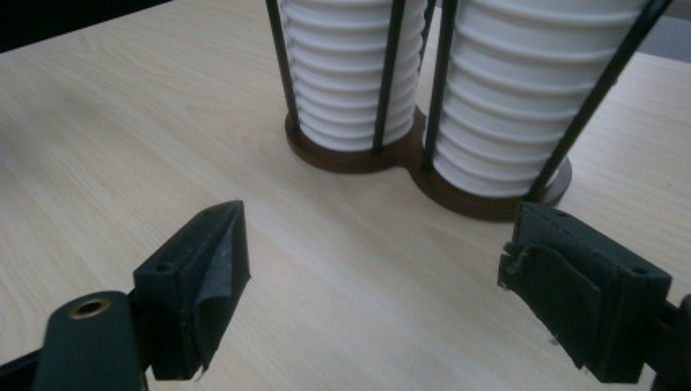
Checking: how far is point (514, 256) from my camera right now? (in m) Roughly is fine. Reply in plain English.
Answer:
Estimated at 0.09 m.
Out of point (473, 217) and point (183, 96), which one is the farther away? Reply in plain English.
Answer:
Point (183, 96) is the farther one.
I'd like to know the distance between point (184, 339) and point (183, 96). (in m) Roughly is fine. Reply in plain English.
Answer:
Estimated: 0.32 m.
